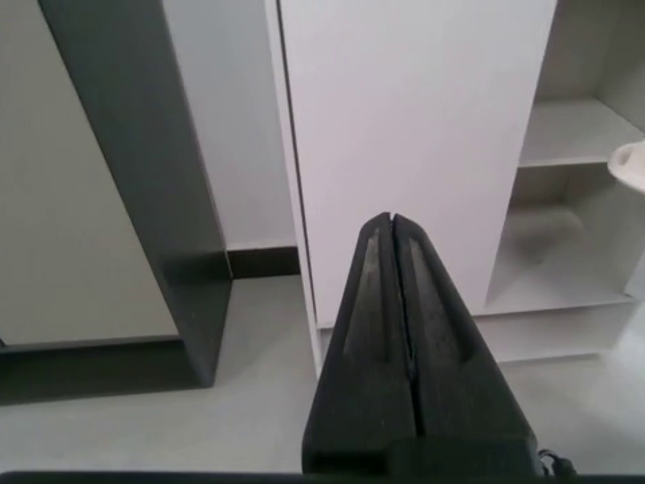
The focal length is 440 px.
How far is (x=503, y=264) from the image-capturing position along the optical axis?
64.7cm

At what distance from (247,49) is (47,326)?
44.5cm

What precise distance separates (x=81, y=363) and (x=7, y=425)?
122 millimetres

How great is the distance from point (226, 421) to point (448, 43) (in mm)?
553

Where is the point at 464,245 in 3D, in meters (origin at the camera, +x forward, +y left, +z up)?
(0.514, -0.170, -0.004)

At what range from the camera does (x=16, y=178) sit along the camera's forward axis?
0.44 m

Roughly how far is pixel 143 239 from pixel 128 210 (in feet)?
0.13

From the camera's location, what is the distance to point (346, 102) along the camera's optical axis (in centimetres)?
40.6

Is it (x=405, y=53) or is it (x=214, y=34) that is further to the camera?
(x=214, y=34)

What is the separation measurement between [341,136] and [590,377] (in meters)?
0.54

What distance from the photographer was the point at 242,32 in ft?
1.98

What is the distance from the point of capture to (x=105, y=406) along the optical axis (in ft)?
2.16

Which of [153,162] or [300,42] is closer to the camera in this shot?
[300,42]

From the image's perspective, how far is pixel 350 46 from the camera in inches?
14.79

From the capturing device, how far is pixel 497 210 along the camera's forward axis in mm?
481

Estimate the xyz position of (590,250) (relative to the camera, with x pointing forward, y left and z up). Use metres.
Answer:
(0.645, -0.414, -0.013)

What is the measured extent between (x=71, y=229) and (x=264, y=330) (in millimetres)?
357

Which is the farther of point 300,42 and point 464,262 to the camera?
point 464,262

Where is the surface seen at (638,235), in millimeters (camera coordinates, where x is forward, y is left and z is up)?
(544, -418, 8)

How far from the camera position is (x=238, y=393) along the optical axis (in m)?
0.66

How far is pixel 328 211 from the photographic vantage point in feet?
1.58
